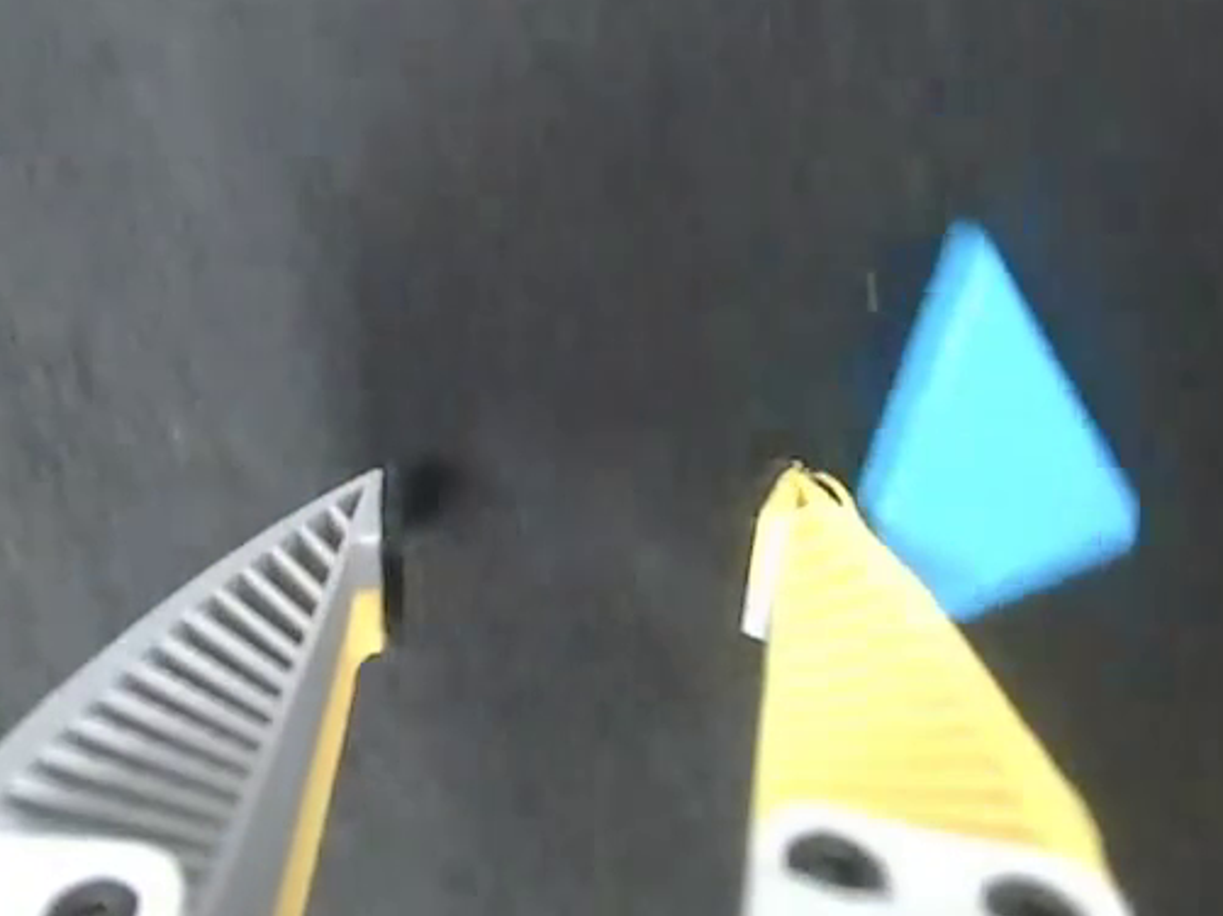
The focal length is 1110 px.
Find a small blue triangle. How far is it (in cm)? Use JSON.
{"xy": [995, 486], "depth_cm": 10.6}
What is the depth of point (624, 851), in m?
0.122
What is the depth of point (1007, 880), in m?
0.070
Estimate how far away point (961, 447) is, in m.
0.105
